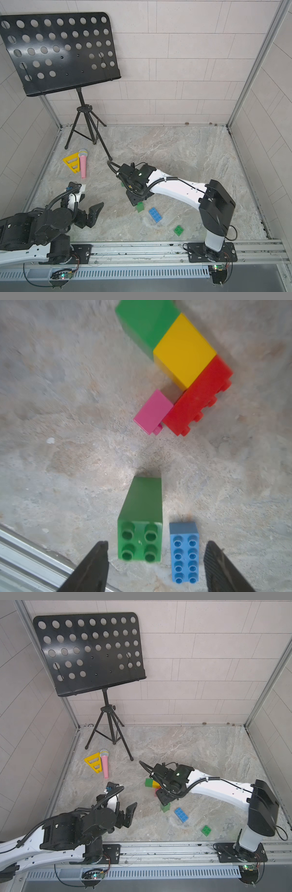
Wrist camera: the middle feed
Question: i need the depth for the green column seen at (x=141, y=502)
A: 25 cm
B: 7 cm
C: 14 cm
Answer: C

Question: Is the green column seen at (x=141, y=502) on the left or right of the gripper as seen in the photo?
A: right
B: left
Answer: B

